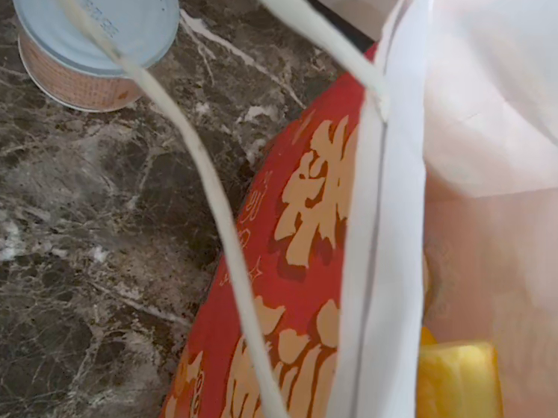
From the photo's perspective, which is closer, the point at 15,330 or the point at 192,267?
the point at 15,330

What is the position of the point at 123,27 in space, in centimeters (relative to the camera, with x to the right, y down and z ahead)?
(-7.7, -8.7, 26.3)

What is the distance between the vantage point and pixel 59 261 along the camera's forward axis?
11.81 inches

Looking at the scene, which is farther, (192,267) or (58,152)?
(192,267)

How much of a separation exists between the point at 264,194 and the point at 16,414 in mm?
163

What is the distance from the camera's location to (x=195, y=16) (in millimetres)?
343

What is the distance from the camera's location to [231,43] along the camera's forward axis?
35.0 centimetres

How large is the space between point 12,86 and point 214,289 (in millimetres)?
154

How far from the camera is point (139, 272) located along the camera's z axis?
0.315 m

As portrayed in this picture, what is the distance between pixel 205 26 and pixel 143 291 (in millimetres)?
166

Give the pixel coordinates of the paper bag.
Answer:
[282,267]

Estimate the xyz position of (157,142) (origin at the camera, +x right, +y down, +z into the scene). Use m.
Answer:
(-0.073, -0.040, 0.326)

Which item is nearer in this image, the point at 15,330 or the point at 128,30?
the point at 128,30

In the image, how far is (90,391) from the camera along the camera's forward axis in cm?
30.0

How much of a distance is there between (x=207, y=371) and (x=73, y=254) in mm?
106

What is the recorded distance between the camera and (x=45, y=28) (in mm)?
251

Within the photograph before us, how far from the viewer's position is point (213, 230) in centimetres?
33.4

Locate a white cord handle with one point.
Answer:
[197, 148]

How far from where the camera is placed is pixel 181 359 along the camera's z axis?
0.996 ft
